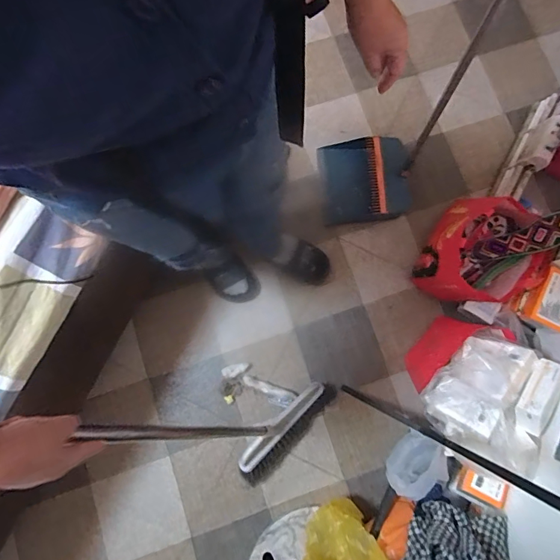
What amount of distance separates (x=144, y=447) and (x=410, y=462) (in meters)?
0.699

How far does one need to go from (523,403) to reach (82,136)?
93.8 centimetres

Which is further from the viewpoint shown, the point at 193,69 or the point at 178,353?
the point at 178,353

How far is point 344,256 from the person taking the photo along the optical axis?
4.148 ft

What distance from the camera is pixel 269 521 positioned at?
112.8 cm

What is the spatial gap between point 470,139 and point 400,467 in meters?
0.983

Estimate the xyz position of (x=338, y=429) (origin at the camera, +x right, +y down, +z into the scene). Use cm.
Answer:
(16.1, 40.6, 116.9)

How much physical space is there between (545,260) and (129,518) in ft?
4.165

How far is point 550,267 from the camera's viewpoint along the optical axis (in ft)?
3.448

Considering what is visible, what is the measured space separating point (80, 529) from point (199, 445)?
1.203 feet

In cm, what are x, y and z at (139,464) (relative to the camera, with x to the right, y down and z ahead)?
(-37.4, 49.5, 117.9)

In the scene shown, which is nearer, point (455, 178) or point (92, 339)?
point (92, 339)

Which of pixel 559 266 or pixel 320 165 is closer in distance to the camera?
pixel 559 266

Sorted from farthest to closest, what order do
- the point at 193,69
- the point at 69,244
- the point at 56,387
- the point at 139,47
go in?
the point at 56,387 → the point at 69,244 → the point at 193,69 → the point at 139,47

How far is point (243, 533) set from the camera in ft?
3.712

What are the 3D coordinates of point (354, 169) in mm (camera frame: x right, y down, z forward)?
(226, -332, 1269)

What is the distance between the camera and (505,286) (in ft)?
3.781

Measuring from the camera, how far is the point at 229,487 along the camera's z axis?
1.160 meters

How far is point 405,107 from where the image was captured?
4.378 ft

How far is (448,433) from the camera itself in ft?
3.031

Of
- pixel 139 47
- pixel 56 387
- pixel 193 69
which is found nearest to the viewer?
pixel 139 47

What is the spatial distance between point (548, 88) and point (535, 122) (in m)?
0.167

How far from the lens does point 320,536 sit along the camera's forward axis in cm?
101.6
